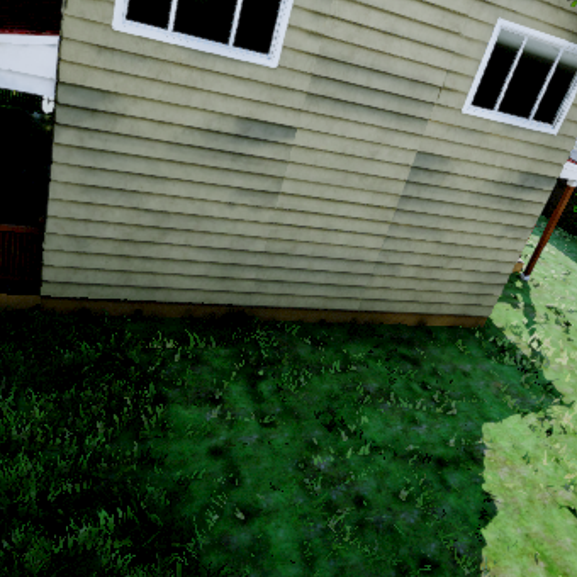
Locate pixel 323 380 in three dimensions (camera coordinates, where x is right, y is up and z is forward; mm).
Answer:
(541, -1350, 8228)

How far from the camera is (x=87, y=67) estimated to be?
246 inches

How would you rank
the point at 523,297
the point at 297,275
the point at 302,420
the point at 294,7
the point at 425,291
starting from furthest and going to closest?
the point at 523,297, the point at 425,291, the point at 297,275, the point at 302,420, the point at 294,7

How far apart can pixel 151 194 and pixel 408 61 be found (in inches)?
157

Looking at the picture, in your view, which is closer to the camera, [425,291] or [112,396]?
[112,396]

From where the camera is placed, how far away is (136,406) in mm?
6775

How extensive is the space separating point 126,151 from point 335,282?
394 cm

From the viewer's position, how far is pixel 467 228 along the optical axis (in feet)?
30.4

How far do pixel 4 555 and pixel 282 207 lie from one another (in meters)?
5.13

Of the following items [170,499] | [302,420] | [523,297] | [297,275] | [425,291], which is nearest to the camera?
[170,499]

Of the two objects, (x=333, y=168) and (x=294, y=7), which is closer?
(x=294, y=7)

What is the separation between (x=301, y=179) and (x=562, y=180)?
14.4 metres

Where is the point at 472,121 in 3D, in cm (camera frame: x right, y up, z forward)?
(287, 260, 806)

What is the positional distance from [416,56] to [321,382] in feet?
16.0

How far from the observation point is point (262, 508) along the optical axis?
20.3ft

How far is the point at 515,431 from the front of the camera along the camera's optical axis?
8345mm

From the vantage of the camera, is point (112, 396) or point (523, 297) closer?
point (112, 396)

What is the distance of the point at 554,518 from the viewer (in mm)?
7076

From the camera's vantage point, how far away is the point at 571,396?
9567 mm

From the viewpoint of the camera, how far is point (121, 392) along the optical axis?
6.97m

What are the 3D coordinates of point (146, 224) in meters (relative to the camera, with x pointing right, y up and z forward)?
(-1.94, 0.90, 7.58)

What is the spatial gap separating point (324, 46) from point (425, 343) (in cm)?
549

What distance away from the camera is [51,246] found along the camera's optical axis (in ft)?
24.3
